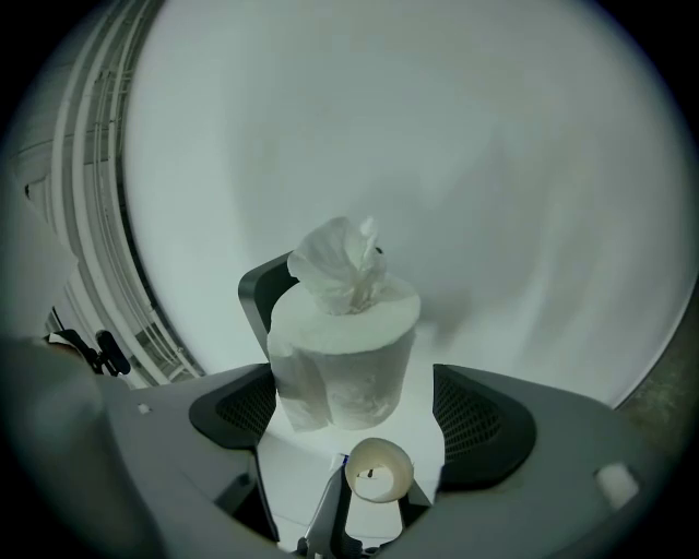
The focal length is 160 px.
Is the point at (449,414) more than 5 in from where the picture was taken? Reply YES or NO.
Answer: NO.
